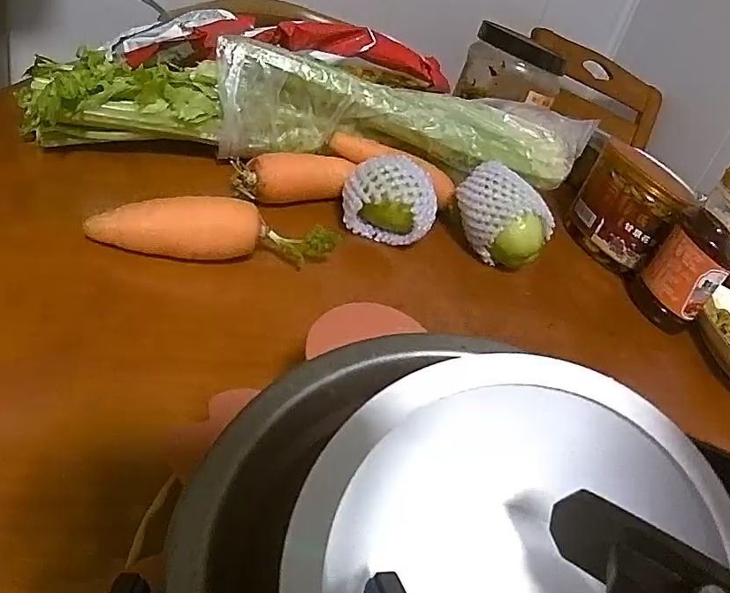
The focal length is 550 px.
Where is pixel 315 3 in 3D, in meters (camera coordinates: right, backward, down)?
(-0.079, -1.186, -0.726)

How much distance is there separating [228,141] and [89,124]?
91mm

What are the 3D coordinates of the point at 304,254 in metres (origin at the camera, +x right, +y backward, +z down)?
(-0.031, -0.287, -0.023)

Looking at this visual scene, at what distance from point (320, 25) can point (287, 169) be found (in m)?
0.142

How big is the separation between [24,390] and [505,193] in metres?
0.294

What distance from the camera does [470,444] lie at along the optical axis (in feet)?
0.406

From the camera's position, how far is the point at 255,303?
26.1cm

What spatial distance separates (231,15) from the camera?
474 mm

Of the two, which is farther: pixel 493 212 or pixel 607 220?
pixel 607 220

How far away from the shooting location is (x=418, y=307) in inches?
11.89

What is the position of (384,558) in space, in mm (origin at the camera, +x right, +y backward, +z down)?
(6, -114, 59)

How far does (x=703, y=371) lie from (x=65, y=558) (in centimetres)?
46.5

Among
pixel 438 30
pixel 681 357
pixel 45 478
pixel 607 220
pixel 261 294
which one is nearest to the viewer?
pixel 45 478

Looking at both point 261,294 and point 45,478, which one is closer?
point 45,478

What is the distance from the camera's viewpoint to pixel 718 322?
17.48 inches

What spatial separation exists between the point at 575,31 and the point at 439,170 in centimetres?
130.1

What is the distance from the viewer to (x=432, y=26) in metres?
1.282

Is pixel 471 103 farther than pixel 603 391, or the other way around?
pixel 471 103

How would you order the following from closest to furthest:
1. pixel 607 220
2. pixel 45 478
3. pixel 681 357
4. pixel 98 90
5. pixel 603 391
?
pixel 603 391
pixel 45 478
pixel 98 90
pixel 681 357
pixel 607 220

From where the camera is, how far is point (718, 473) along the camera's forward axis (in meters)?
0.128

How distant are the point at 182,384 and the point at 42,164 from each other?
0.213m

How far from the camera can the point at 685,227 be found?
1.234 feet

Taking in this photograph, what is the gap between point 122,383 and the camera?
0.659 ft
